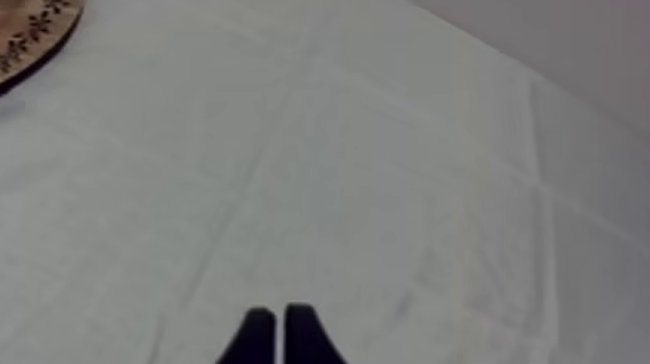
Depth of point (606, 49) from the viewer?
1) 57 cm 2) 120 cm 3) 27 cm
1) 57 cm
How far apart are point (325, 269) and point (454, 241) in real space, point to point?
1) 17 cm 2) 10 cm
2) 10 cm
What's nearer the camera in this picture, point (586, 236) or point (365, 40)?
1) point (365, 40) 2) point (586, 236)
2) point (586, 236)
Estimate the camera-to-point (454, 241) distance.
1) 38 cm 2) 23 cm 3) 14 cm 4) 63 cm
1) 38 cm
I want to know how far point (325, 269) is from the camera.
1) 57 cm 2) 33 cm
2) 33 cm
